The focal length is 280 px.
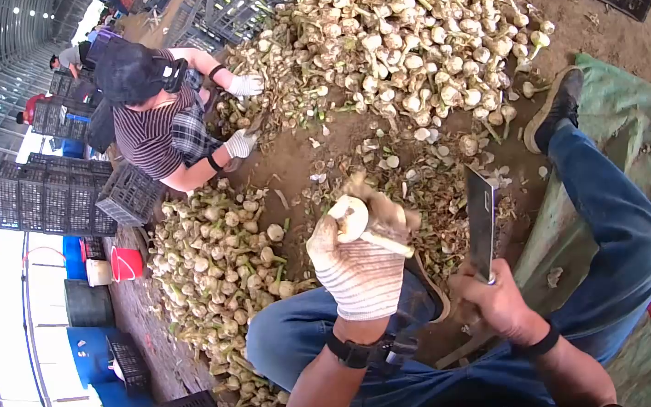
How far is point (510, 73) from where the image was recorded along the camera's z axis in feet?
1.97

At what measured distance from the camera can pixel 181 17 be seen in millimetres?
1290

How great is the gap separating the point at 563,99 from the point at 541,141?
13.1 cm

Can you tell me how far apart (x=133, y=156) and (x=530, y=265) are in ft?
3.92

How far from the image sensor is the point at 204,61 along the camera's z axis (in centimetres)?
91.2

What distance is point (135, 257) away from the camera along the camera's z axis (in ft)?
4.90

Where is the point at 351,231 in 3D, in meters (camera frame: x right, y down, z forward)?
(0.025, 0.027, 0.277)

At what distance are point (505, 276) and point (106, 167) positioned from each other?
2.77 meters

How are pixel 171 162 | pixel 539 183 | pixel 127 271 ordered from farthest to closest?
1. pixel 127 271
2. pixel 171 162
3. pixel 539 183

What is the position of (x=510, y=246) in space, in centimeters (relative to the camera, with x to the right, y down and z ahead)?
(46.5, 11.9, 60.0)

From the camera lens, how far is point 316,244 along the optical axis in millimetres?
264

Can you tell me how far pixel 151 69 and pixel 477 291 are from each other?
859 mm

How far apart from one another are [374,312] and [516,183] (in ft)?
1.89

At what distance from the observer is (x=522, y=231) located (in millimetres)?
584

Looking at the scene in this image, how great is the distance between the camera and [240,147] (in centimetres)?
93.4

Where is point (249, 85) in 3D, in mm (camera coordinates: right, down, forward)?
(-295, -444, 987)

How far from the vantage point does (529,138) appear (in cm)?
55.5

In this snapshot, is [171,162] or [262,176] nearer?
[171,162]

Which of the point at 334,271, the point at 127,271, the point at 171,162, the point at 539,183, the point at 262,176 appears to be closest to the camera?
the point at 334,271

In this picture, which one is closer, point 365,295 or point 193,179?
point 365,295

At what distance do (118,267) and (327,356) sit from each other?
1577 millimetres

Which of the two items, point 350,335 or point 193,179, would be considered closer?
point 350,335

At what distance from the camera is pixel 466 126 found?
69.0 centimetres
